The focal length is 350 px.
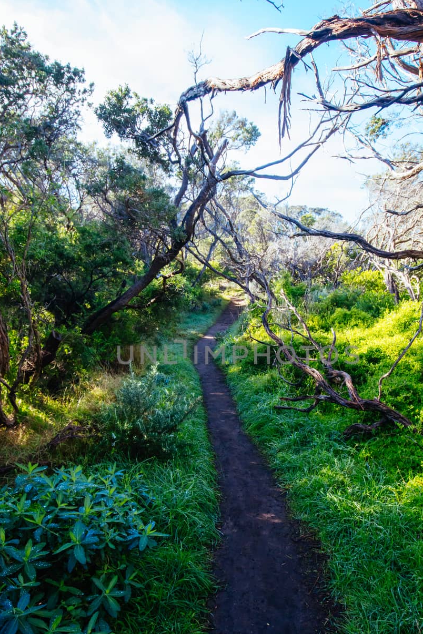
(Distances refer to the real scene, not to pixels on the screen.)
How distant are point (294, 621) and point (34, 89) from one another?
1488 cm

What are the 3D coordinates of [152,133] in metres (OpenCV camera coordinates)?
(-1.04, -3.31, 6.81)

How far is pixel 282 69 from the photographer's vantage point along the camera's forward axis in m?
2.66

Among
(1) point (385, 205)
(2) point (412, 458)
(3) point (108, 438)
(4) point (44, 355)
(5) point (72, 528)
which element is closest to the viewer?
(5) point (72, 528)

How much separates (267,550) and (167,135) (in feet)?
19.6

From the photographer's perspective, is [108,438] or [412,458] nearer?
[412,458]

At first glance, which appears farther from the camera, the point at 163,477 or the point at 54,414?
the point at 54,414

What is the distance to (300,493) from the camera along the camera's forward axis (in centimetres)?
350

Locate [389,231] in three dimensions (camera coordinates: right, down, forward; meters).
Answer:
(4.66, -2.19, 8.97)

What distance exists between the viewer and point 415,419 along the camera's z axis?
381 cm

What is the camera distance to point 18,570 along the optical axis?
71.2 inches

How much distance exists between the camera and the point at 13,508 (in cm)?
203

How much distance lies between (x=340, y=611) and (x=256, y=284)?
10784 mm

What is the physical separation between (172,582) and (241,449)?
7.78 ft

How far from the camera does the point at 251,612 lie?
232 cm

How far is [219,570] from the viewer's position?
271cm

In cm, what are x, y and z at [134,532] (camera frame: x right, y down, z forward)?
(-51, 147, 224)

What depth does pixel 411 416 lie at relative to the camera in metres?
3.90

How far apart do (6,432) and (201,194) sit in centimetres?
396

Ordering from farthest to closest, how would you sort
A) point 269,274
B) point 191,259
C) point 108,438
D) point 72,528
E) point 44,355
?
point 191,259 → point 269,274 → point 44,355 → point 108,438 → point 72,528

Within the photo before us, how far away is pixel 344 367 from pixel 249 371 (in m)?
2.41

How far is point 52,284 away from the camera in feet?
20.7
